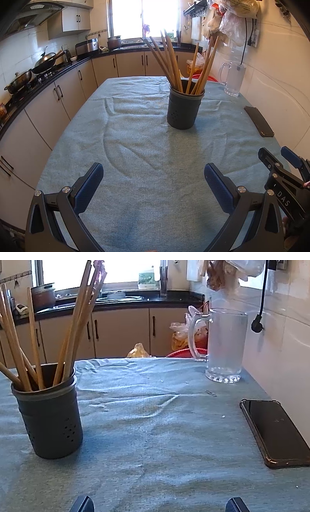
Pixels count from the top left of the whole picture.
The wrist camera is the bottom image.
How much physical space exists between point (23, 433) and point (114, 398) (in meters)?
0.17

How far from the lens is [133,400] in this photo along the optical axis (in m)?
0.41

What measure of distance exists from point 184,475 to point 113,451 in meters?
0.10

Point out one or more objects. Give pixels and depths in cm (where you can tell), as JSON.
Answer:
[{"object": "black phone", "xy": [276, 431], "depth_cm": 31.2}, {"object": "glass mug", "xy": [222, 345]}]

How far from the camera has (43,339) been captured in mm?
1480

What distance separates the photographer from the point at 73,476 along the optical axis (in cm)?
24.8

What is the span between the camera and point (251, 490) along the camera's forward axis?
8.90 inches

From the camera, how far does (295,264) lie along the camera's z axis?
45.4 cm

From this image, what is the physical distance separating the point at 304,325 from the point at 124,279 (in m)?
1.78

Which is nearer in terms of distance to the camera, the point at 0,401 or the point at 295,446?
the point at 295,446

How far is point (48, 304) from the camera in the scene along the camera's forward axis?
173.1cm

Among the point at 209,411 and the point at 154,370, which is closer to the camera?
the point at 209,411

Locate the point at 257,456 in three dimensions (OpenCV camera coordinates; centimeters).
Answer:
(13.4, 8.8, 27.8)

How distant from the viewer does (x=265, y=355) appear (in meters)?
0.66

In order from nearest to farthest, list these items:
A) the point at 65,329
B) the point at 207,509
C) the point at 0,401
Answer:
1. the point at 207,509
2. the point at 0,401
3. the point at 65,329

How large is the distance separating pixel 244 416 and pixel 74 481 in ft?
0.91

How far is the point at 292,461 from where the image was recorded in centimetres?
25.7

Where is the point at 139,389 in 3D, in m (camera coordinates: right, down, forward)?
(-0.030, 0.006, 0.445)
